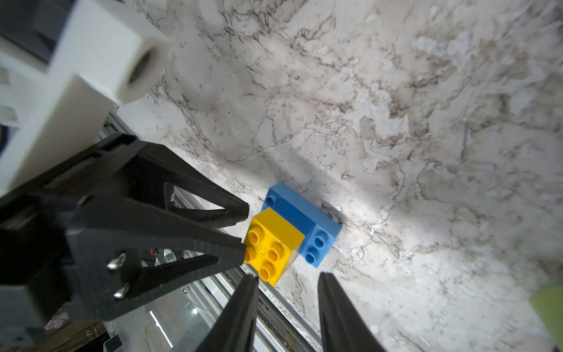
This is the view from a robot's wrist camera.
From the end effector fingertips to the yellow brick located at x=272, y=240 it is 3 cm.
